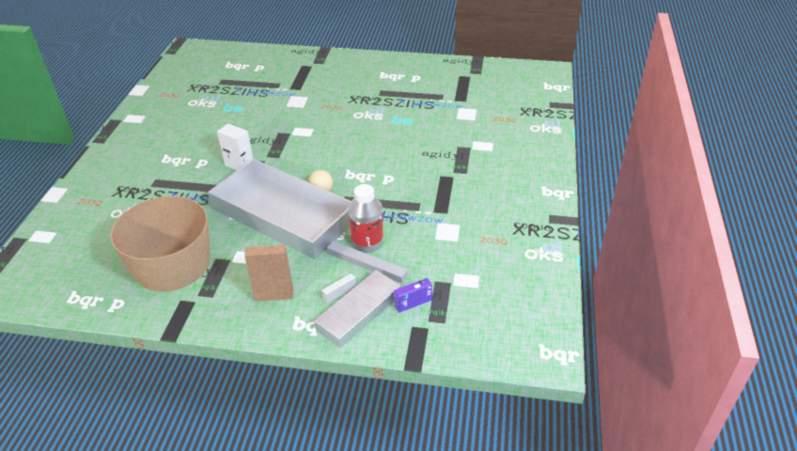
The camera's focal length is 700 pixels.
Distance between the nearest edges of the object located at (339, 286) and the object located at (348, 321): 1.4 cm
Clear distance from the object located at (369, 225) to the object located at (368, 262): 1.0 cm
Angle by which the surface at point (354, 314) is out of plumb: 90°
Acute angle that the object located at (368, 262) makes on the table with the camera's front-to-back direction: 60°
